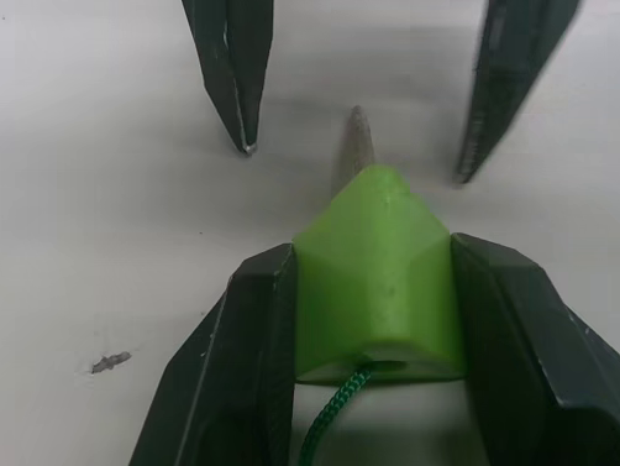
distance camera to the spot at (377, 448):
87mm
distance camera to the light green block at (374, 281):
77mm
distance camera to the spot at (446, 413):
89mm
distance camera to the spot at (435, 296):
81mm
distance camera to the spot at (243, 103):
110mm
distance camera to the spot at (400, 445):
87mm
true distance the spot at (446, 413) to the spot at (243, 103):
77mm
